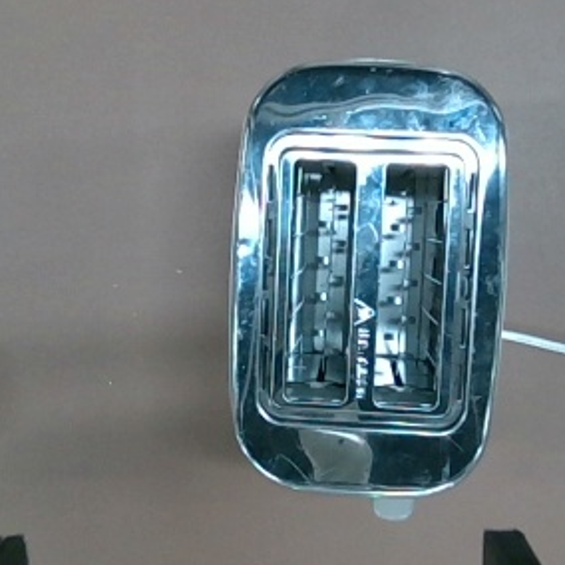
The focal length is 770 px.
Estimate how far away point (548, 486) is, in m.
0.618
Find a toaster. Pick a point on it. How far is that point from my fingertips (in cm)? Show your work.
Where the fingertips would meet: pixel (256, 546), depth ≈ 16.4 cm
Toaster: pixel (373, 305), depth ≈ 43.8 cm
Forward = object depth − fingertip depth = 43.8 − 16.4 = 27.4 cm
Right of the fingertips ≈ 4.8 cm
Down from the fingertips ≈ -3.7 cm
Total distance = √(forward² + right² + down²) = √(27.4² + 4.8² + (-3.7)²) = 28.1 cm
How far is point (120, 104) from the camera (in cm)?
62.1
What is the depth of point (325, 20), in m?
0.607
